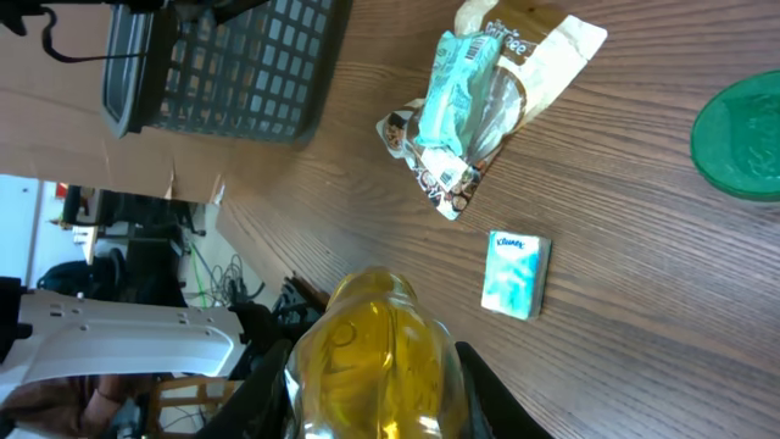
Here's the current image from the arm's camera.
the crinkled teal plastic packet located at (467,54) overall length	4.5in
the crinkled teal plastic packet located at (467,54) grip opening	2.2in
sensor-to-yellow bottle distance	3.0in
